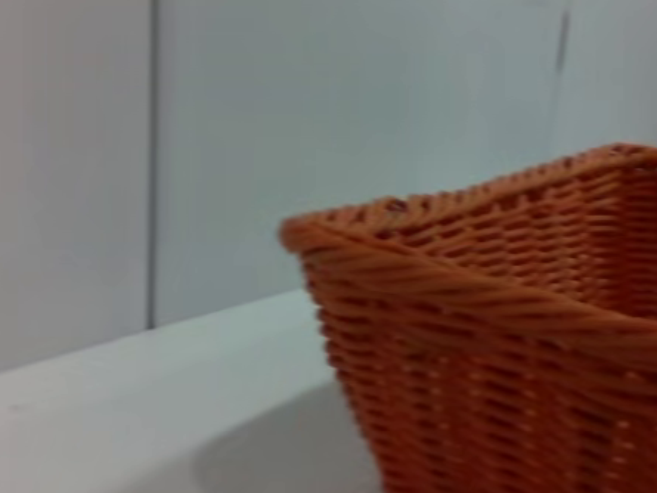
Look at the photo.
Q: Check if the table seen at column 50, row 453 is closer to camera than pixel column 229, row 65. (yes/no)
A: yes
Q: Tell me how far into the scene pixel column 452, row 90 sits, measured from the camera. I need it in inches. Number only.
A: 23
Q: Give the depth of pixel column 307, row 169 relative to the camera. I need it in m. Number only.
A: 0.51
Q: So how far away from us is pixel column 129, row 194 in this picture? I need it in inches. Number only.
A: 17
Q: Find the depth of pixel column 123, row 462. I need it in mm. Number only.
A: 338
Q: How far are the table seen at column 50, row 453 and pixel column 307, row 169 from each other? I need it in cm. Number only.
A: 23
